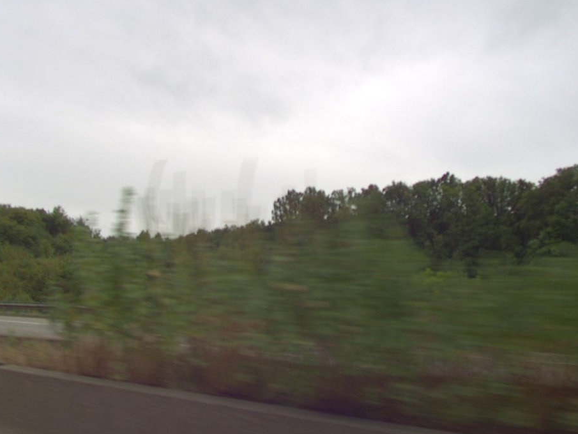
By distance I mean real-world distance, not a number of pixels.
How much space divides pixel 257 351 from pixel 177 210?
13.1 metres

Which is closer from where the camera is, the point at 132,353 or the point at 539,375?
the point at 539,375

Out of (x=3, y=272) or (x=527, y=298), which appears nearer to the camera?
(x=527, y=298)

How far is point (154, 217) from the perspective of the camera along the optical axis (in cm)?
413

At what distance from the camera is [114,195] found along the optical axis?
4.22 m

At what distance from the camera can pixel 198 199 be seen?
4.20m

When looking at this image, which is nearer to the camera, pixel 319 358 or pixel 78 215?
pixel 78 215

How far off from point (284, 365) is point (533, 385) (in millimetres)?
10786

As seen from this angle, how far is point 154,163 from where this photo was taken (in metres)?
4.20

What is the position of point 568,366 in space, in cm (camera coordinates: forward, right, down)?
(245, 103, 54)

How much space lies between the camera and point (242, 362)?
13627 mm

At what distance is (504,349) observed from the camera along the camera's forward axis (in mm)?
2595

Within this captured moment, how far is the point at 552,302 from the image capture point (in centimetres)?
251

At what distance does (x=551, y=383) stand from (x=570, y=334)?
0.66ft

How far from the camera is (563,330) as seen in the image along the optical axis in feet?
8.42

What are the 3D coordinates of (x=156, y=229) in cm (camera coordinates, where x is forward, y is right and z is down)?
(426, -91, 8)

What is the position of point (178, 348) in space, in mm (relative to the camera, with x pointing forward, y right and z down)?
(17074, -3055, 3481)

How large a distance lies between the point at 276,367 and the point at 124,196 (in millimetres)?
9120

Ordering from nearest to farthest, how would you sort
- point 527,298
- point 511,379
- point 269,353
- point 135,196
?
point 511,379 < point 527,298 < point 135,196 < point 269,353

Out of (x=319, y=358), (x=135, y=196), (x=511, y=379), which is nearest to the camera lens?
(x=511, y=379)

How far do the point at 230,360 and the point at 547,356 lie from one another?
11994 millimetres

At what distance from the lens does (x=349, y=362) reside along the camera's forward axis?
14424 millimetres

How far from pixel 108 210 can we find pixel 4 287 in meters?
72.8
